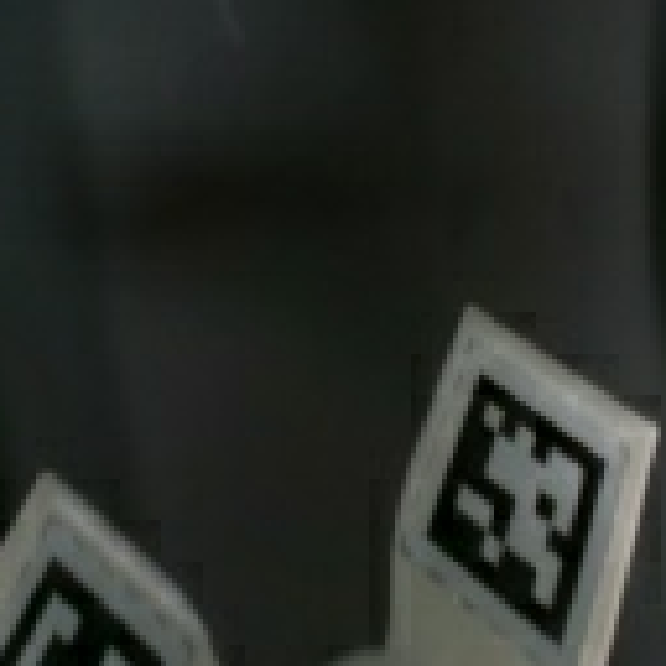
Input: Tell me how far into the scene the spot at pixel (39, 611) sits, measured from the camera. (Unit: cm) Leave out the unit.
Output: 8.9
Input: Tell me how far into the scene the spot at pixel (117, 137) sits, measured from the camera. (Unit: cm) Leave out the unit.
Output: 15.0
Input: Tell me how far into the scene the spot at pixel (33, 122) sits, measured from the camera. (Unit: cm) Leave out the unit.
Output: 14.9
